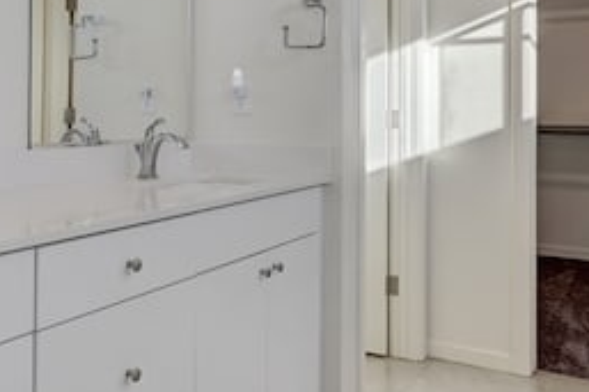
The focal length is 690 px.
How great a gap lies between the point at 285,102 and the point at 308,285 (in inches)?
25.4

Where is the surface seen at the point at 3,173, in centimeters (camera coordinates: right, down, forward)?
(-82, -6, 187)

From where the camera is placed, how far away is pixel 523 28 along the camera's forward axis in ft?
10.3

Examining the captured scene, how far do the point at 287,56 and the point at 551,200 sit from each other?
3.73 m

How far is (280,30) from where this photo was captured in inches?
97.6

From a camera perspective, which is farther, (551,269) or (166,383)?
(551,269)

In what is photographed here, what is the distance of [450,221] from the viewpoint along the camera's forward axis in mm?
3337

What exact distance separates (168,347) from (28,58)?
93cm

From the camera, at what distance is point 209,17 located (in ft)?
8.52

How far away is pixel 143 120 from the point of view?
2.44 meters

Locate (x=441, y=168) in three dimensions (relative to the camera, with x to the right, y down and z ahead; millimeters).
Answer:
(647, -139, 3331)

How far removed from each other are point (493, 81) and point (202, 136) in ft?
4.49

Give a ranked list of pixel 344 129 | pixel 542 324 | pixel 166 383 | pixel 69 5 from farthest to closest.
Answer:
pixel 542 324, pixel 344 129, pixel 69 5, pixel 166 383

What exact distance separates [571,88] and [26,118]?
4491 millimetres

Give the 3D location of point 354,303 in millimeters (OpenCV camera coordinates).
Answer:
(195, 375, 2609)

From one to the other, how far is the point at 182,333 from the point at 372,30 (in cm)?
196

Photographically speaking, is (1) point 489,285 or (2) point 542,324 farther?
(2) point 542,324

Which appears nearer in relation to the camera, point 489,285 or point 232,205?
point 232,205

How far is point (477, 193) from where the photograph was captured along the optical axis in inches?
129

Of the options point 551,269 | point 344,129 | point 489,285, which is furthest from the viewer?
point 551,269

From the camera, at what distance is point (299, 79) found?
246cm

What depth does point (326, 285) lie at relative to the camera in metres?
2.52

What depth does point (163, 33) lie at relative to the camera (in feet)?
8.19
